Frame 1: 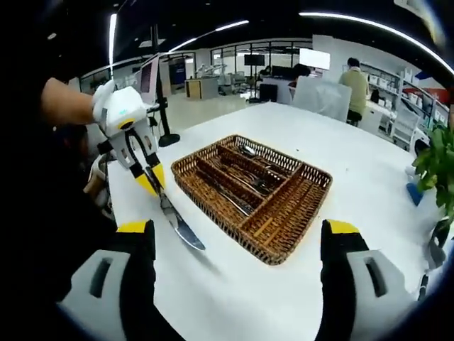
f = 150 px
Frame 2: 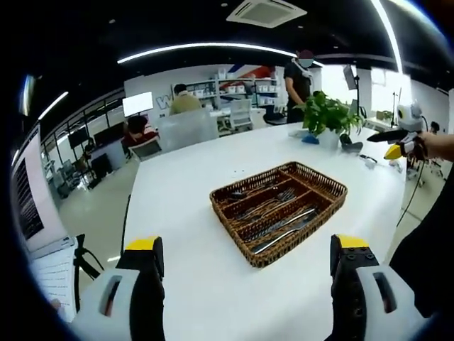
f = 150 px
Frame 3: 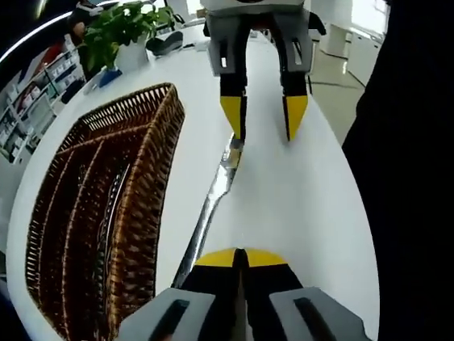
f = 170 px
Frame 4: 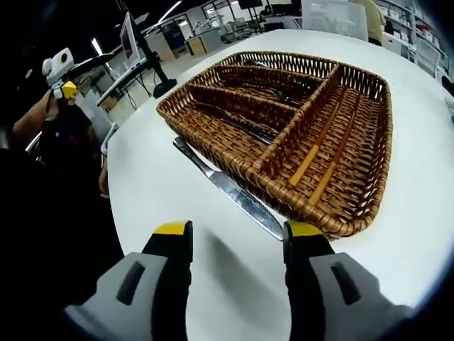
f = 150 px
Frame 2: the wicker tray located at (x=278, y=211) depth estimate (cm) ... 35.0
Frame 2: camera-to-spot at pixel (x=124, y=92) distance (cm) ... 347.0
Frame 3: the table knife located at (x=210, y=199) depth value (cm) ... 15.9
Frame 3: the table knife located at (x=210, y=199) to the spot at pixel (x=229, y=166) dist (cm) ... 4.0
